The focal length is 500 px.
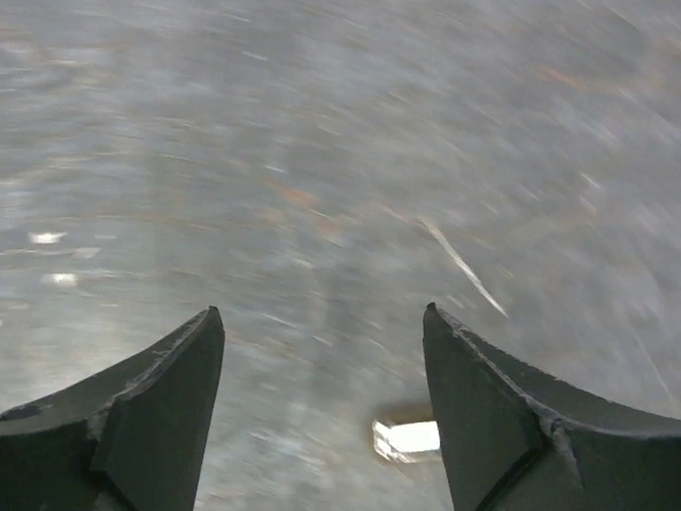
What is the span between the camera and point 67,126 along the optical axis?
271 millimetres

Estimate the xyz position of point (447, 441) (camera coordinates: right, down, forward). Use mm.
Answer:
(26, 46, 122)

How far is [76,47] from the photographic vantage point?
0.28 metres

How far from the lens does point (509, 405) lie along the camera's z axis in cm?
8.2

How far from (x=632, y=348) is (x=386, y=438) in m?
0.15

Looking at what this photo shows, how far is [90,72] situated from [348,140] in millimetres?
151

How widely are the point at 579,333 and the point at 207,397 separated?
0.24 metres

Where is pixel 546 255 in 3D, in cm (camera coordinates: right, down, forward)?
(12.1, 0.0, 29.5)

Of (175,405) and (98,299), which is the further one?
(98,299)

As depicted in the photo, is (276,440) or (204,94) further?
(204,94)

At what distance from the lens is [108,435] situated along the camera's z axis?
7.1 centimetres

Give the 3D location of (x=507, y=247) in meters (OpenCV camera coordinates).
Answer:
(0.097, -0.005, 0.293)

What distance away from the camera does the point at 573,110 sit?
0.31 meters

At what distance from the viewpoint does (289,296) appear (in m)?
0.27

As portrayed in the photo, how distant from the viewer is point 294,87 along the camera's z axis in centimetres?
29.1

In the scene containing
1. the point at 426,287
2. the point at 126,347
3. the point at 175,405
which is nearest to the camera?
the point at 175,405

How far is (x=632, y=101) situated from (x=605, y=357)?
16.2cm

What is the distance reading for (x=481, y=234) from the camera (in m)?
0.29

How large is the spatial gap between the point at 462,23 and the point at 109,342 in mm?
279

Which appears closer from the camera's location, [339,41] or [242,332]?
[242,332]

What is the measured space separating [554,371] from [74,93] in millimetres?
314

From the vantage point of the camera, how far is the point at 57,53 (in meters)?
0.28

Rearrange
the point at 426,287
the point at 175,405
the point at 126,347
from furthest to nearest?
the point at 426,287, the point at 126,347, the point at 175,405
